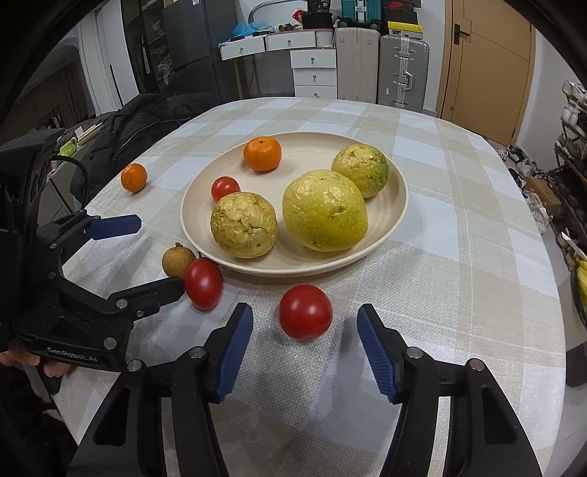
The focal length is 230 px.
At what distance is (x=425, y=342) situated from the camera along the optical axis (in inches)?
4.69

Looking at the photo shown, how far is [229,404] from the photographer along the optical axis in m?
0.104

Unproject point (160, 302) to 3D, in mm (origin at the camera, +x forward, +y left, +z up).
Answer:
(113, 86, -29)

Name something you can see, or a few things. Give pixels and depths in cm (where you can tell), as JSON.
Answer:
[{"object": "bench", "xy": [459, 294], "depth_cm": 13.6}, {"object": "plate", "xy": [398, 206]}, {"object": "loose tomato", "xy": [305, 312], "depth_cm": 11.2}]

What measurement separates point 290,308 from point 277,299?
0.110 ft

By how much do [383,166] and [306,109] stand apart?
0.324m

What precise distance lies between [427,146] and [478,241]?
0.634 feet

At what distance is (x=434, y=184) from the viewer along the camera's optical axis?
217 millimetres

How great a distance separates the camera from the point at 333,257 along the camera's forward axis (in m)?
0.158

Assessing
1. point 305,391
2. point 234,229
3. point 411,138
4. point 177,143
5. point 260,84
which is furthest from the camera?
point 260,84

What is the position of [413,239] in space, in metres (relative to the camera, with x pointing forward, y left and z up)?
(0.170, -0.090, 0.012)

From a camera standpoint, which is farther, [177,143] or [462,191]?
[177,143]

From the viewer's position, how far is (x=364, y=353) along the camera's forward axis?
0.120m

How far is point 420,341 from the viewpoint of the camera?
4.73 inches

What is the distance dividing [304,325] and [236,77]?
301.2cm

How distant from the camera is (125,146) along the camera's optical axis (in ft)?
1.665

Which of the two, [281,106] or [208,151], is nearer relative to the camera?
[208,151]

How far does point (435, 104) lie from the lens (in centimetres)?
189.4
